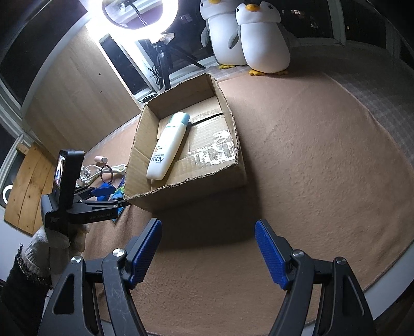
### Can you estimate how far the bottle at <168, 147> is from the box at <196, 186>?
roughly 118 mm

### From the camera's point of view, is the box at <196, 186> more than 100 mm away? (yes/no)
yes

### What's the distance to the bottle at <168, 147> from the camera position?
roughly 266 mm

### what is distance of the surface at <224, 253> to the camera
roughly 182 mm

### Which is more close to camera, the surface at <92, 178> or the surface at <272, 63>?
the surface at <272, 63>

